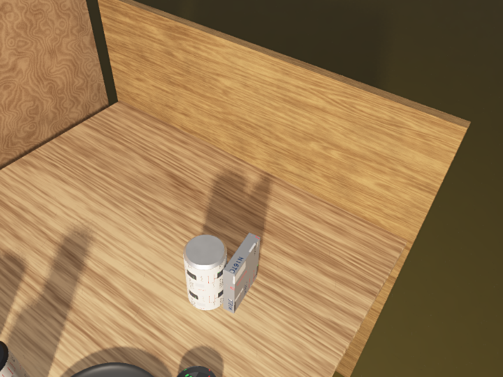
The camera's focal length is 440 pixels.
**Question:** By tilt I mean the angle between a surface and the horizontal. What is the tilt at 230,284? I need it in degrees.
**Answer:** 90°

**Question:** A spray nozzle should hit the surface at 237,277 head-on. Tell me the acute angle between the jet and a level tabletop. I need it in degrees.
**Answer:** 0°

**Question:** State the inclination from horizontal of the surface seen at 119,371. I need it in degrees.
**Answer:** 28°

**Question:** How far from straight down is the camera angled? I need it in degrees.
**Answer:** 46°

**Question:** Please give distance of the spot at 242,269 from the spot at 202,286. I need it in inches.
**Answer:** 2.6 in

